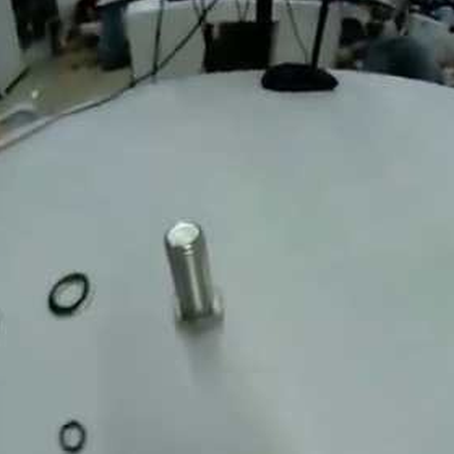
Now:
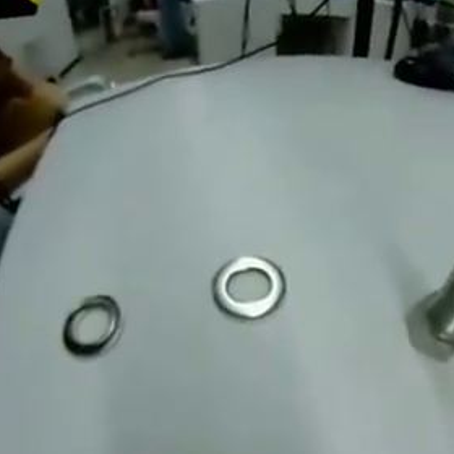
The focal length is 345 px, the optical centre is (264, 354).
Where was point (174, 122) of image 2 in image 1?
[59, 161]
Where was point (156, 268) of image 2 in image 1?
[25, 283]
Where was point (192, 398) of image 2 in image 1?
[35, 366]
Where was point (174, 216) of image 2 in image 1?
[41, 244]
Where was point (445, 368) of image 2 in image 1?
[205, 334]
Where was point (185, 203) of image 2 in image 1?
[50, 233]
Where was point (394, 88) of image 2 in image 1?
[257, 98]
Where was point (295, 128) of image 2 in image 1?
[145, 156]
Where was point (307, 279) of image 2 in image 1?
[114, 280]
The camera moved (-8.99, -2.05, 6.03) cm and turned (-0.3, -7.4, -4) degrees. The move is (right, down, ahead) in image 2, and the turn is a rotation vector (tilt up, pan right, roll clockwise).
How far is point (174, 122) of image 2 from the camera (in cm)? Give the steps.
In image 1: (59, 161)
Lens distortion: too large to triangulate
Depth ≈ 24.4 cm
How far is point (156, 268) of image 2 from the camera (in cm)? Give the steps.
In image 1: (25, 283)
Lens distortion: too large to triangulate
Depth ≈ 17.0 cm
